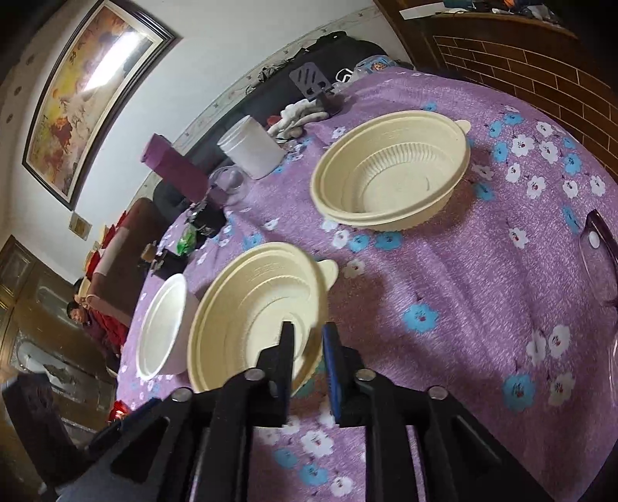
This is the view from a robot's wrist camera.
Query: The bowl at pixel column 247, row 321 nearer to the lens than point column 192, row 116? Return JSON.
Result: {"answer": true}
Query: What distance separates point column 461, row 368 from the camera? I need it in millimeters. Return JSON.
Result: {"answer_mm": 108}
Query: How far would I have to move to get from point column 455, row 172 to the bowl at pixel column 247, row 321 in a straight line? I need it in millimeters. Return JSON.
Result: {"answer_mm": 209}
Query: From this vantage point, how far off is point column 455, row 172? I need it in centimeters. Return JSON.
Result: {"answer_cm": 12.4}
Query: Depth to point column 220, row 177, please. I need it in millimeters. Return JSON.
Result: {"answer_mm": 423}
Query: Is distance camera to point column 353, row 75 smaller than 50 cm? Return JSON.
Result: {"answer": false}
